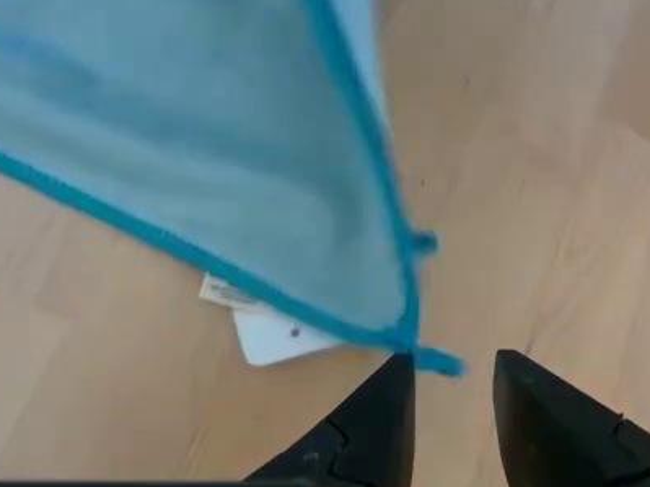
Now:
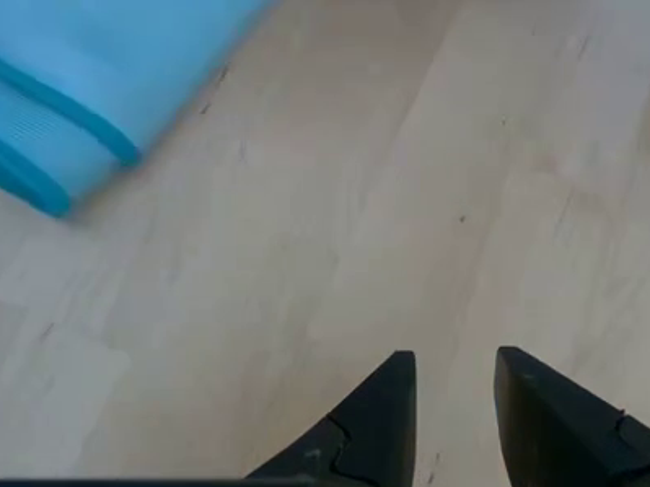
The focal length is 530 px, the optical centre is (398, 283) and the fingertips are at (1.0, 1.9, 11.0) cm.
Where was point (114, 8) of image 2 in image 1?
out of view
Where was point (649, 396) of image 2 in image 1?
[606, 364]
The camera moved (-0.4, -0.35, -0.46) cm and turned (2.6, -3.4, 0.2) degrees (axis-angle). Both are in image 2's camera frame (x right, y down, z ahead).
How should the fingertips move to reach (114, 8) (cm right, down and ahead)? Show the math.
Same point in image 1: out of view, so can't triangulate
Estimated depth ≈ 17.6 cm
Right of the camera ≈ -9.6 cm
Down from the camera ≈ -9.2 cm
Offset = (right, down, depth) − fingertips = (-9.6, -9.2, 17.6) − (1.0, 1.9, 11.0) = (-10.6, -11.1, 6.6) cm
Between the fingers? no
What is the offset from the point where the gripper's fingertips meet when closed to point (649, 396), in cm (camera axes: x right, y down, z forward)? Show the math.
Same point in image 1: (606, 364)
Lens distortion: small
Without the rotation = (606, 364) rotated by (-2.6, 3.4, -0.2) degrees = (645, 390)
Shift in y = 390 − 396 = -6 px, too small to triangulate
Estimated depth ≈ 20.7 cm
Right of the camera = (x − centre x) × depth ÷ focal length = (649 − 398) × 20.7 ÷ 530 = 9.8 cm
Down from the camera = (y − centre y) × depth ÷ focal length = (396 − 283) × 20.7 ÷ 530 = 4.4 cm
Offset = (right, down, depth) − fingertips = (9.8, 4.4, 20.7) − (1.0, 1.9, 11.0) = (8.8, 2.5, 9.7) cm
Between the fingers? no
